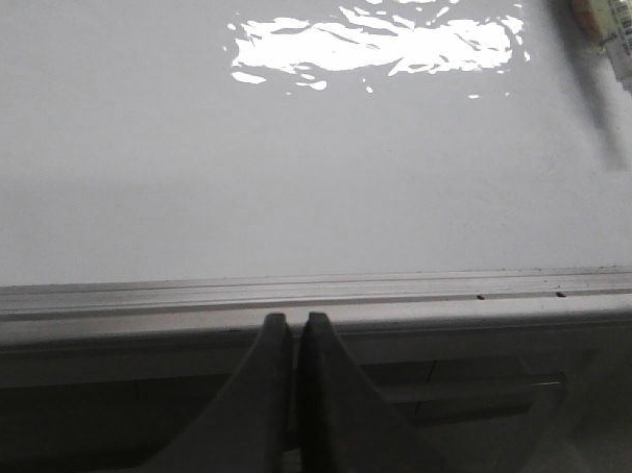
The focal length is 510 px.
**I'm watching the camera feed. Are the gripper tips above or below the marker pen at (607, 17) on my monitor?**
below

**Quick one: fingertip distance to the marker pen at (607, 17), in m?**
0.195

